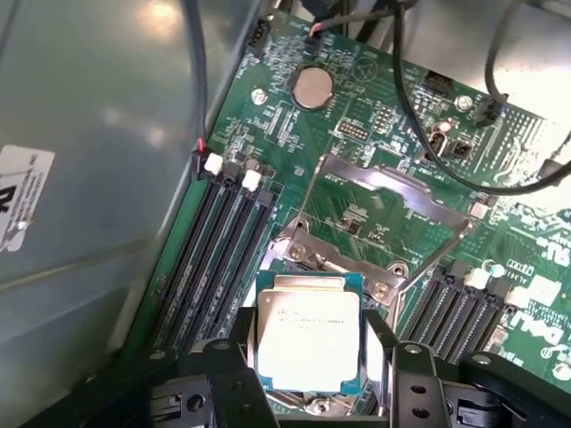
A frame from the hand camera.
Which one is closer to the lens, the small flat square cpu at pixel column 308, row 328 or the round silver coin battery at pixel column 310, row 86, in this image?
The small flat square cpu.
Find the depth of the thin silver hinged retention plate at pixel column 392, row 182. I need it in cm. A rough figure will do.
14 cm.
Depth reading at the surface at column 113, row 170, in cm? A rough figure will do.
13 cm.
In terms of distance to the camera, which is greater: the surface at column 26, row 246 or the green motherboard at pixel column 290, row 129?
The green motherboard at pixel column 290, row 129.
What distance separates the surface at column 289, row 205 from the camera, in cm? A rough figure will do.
19 cm.
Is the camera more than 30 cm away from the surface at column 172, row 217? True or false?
False.
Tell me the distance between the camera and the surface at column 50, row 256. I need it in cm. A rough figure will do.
12 cm.
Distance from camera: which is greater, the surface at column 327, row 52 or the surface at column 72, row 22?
The surface at column 327, row 52.
